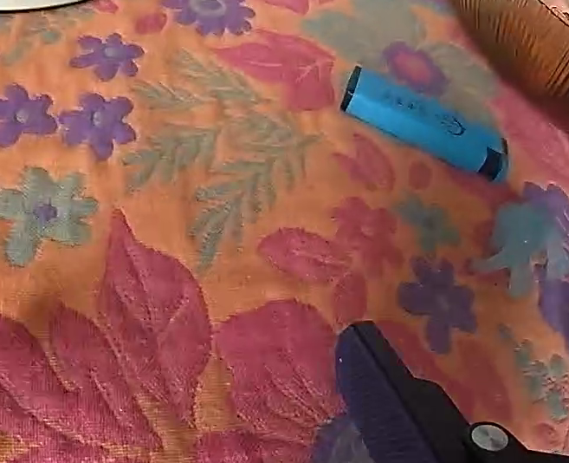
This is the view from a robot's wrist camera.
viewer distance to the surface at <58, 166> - 16 cm
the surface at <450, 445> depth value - 8 cm
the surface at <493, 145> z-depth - 23 cm
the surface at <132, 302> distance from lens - 14 cm
